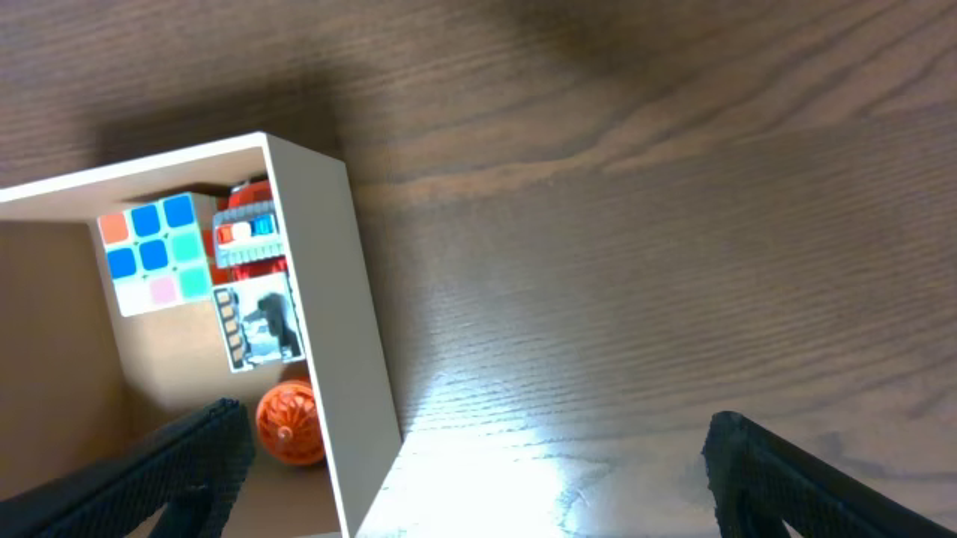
**Question:** In a top-to-bottom list of what's in the photo, would the round orange lattice toy be placed after the colourful puzzle cube at x=157, y=236?
a. yes b. no
**Answer:** a

**Question:** Suppose a grasp at the current spot misses the round orange lattice toy. Seen from the camera, which side of the empty grasp is the round orange lattice toy on, right or left?
a. left b. right
**Answer:** a

**Question:** Turning the camera which way, left or right, would fail to move the round orange lattice toy toward the centre of the frame?
a. left b. right
**Answer:** b

**Question:** If the robot kept only the left half of the image, would the colourful puzzle cube at x=157, y=236 still be visible?
a. yes b. no
**Answer:** a

